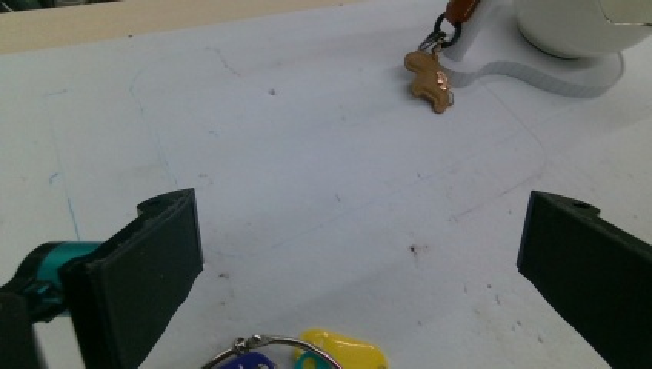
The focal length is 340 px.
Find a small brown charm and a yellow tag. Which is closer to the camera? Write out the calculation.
Small brown charm: pixel (428, 86), depth: about 27.8 cm
Yellow tag: pixel (355, 354), depth: about 16.7 cm
Compare the depths: 16.7 < 27.8
Closer to the camera: yellow tag
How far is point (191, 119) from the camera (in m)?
0.23
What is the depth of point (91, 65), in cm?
23.9
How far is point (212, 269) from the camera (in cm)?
18.1
